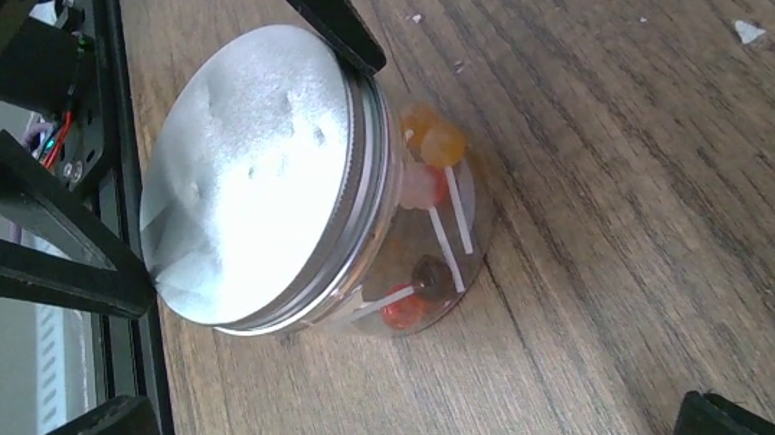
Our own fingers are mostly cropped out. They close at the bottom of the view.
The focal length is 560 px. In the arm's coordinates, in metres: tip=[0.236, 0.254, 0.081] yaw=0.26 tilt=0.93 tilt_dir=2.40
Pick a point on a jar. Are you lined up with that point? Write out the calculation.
Jar: at (304, 205)
Spot straight below the gripper: (569, 421)
Gap right in the picture ≈ -0.034 m
Gap up in the picture ≈ 0.047 m
Picture right, in the arm's axes = (cos(yaw), sin(yaw)) = (cos(0.26), sin(0.26)) = (0.966, 0.257)
Picture up, in the arm's axes = (-sin(yaw), cos(yaw)) = (-0.257, 0.966)
Move = gap right · picture right + gap up · picture up = -0.034 · (0.966, 0.257) + 0.047 · (-0.257, 0.966) = (-0.045, 0.037) m
Target = tip + move = (0.236, 0.254) + (-0.045, 0.037) = (0.191, 0.291) m
Length of the move = √((-0.045)² + 0.037²) = 0.058 m
Lined up (within 0.02 m)? 0.058 ≥ 0.02, so no
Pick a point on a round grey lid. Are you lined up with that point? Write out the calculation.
Round grey lid: at (251, 160)
Spot straight below the gripper: (569, 421)
Gap right in the picture ≈ -0.053 m
Gap up in the picture ≈ 0.063 m
Picture right, in the arm's axes = (cos(yaw), sin(yaw)) = (cos(0.26), sin(0.26)) = (0.966, 0.257)
Picture up, in the arm's axes = (-sin(yaw), cos(yaw)) = (-0.257, 0.966)
Move = gap right · picture right + gap up · picture up = -0.053 · (0.966, 0.257) + 0.063 · (-0.257, 0.966) = (-0.067, 0.047) m
Target = tip + move = (0.236, 0.254) + (-0.067, 0.047) = (0.169, 0.301) m
Length of the move = √((-0.067)² + 0.047²) = 0.082 m
Lined up (within 0.02 m)? 0.082 ≥ 0.02, so no
